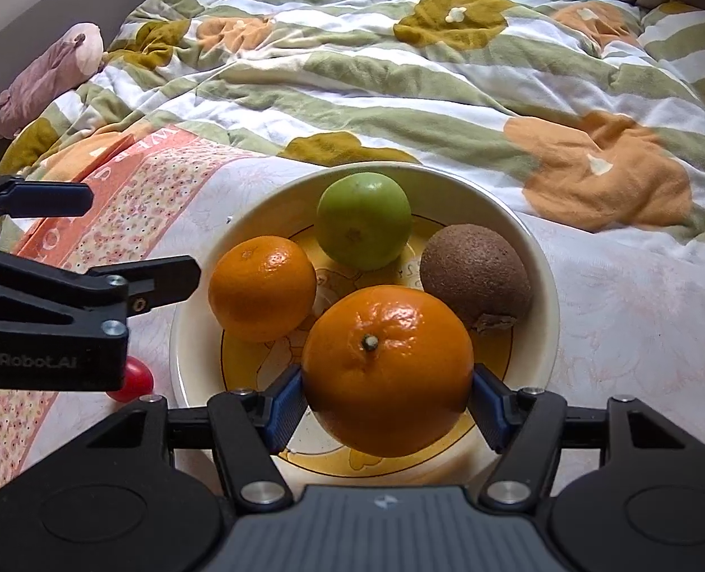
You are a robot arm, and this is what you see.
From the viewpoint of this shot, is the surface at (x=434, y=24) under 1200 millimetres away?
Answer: yes
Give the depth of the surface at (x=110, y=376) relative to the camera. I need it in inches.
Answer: 3.8 inches
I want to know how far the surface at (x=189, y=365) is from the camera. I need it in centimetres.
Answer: 21.1 centimetres
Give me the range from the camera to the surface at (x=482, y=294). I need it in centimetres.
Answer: 18.1 centimetres
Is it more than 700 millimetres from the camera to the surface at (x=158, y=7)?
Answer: yes
